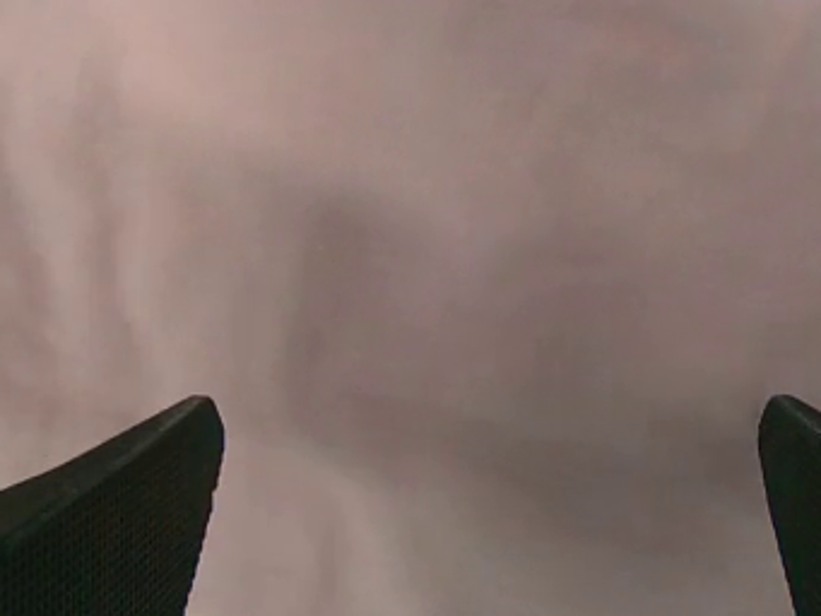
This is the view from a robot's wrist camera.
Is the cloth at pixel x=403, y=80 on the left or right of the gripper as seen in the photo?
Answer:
left
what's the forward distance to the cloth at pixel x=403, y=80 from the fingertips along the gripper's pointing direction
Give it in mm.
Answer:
46 mm
